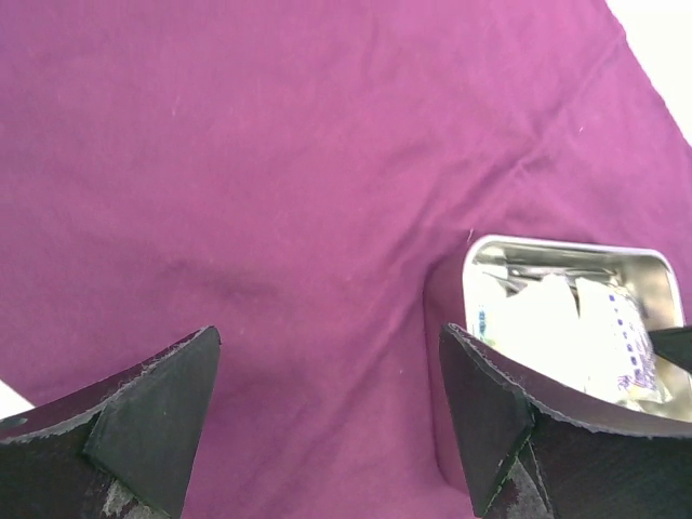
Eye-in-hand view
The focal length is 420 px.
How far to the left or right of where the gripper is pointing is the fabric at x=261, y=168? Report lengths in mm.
left: 41

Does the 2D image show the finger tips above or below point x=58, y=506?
above

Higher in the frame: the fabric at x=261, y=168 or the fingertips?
the fabric at x=261, y=168

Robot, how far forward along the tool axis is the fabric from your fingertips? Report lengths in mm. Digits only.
110

